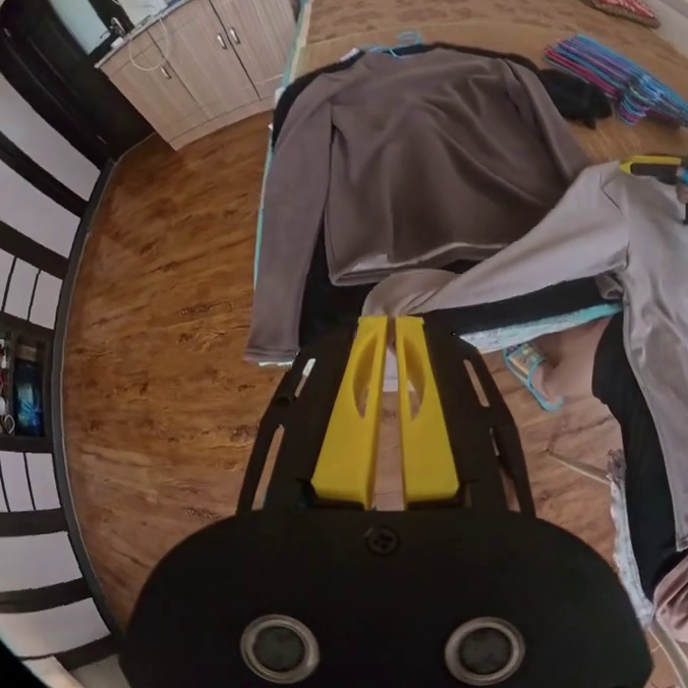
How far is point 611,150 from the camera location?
33.1 centimetres

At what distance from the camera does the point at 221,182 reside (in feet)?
4.333

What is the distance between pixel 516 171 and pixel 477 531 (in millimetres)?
504

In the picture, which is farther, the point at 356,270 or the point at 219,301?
the point at 219,301

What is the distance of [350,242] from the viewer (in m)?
0.379

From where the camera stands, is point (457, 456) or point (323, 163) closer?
point (457, 456)

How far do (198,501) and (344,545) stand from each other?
1.337 metres

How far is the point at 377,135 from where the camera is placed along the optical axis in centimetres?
41.5

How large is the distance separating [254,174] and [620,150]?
1469 mm

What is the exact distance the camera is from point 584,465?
532mm

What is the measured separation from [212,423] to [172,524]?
1.924 feet

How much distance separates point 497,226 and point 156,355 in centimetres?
144.2

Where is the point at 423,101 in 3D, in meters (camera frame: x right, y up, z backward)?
(0.138, 0.472, -0.417)

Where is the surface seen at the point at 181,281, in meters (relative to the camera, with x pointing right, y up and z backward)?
(-0.788, 0.277, -1.257)

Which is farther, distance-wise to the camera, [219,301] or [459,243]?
[219,301]

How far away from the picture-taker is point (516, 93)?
0.354m

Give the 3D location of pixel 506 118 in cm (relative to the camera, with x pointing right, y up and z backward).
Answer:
(29.4, 42.7, -37.5)

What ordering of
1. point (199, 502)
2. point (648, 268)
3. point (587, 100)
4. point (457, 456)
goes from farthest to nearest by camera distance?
point (199, 502) → point (587, 100) → point (648, 268) → point (457, 456)

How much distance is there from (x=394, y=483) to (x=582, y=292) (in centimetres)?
79.3

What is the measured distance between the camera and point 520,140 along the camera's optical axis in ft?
1.186

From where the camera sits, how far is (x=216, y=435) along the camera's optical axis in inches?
42.35

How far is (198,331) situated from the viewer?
117.5 cm

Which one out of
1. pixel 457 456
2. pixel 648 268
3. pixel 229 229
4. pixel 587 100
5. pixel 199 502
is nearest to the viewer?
pixel 457 456
